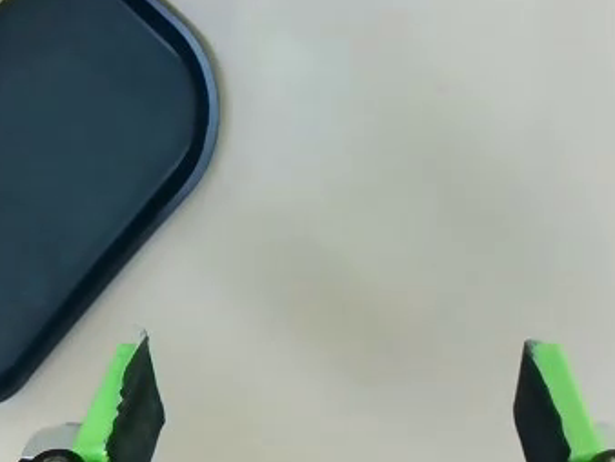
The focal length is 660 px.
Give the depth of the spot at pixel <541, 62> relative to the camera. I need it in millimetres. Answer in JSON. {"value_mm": 299}
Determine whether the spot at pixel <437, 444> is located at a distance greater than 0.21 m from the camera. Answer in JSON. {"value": true}
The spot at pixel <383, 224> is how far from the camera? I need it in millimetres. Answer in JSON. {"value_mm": 320}
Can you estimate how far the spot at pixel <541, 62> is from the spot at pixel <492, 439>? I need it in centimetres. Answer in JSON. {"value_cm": 20.0}
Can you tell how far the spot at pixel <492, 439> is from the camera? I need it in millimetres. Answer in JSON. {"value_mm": 338}
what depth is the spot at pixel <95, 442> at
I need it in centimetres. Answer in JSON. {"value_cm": 10.8}
